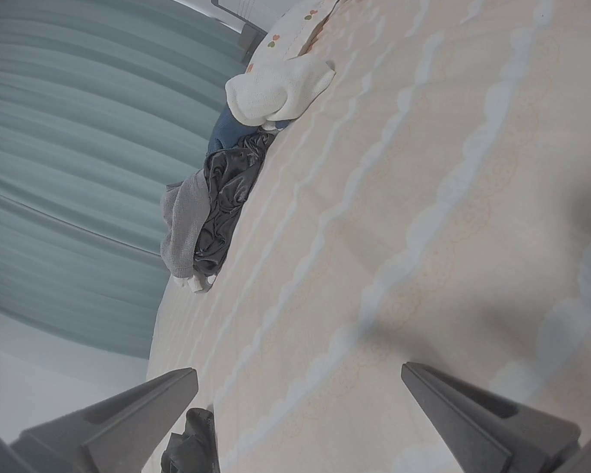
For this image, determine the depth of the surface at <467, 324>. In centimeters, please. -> 7.4 centimeters
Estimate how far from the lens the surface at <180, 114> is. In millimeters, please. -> 1262 millimeters
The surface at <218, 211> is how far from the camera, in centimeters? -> 41.4 centimeters
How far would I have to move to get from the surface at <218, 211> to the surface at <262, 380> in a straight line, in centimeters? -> 31.9 centimeters
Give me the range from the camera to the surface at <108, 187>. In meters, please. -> 1.299 meters
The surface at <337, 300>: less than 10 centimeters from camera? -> Nope
